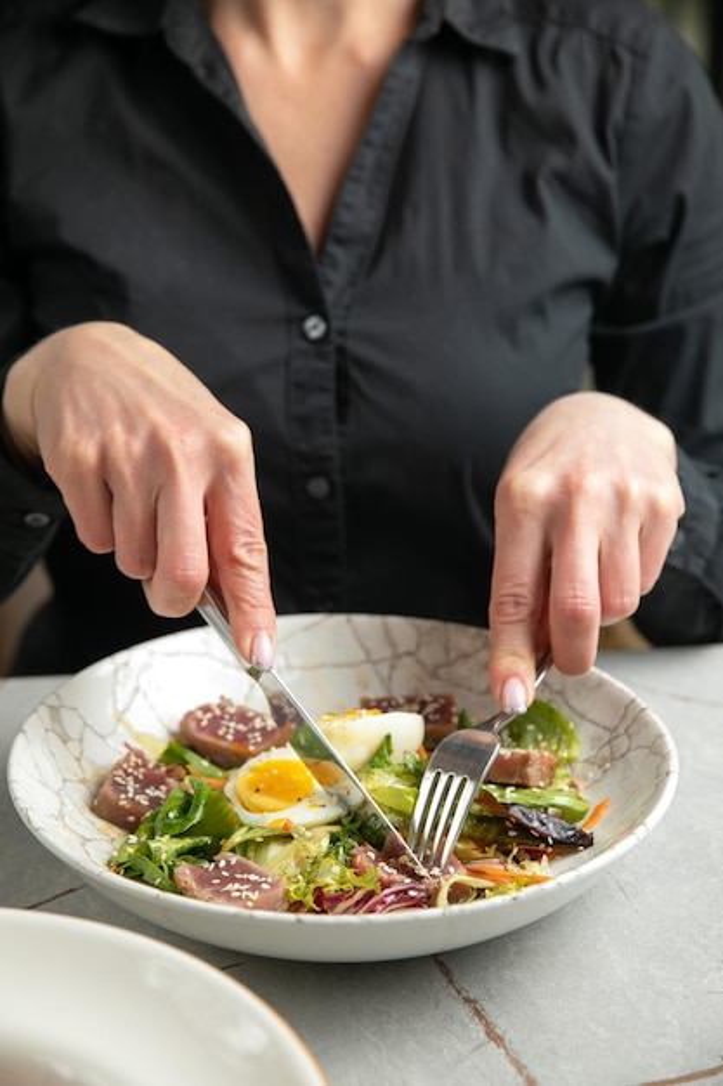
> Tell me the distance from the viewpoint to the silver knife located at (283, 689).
Roughly 73.4cm.
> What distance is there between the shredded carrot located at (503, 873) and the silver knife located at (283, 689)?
Just about 11.0cm.
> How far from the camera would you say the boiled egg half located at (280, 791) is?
Approximately 74.7cm.
